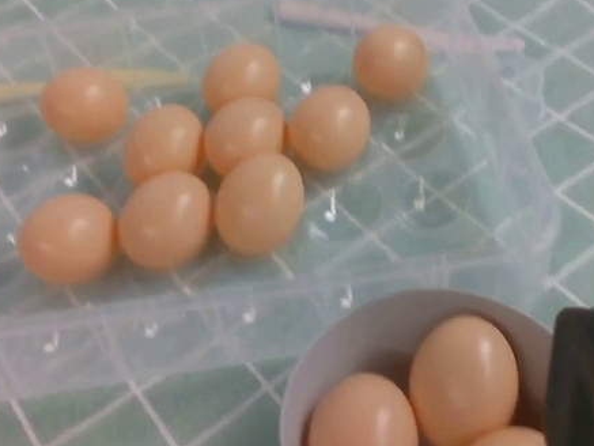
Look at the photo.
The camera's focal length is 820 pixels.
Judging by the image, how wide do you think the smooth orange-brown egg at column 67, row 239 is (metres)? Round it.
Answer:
That'd be about 0.05 metres.
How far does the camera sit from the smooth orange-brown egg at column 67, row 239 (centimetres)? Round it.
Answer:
It's about 41 centimetres away.
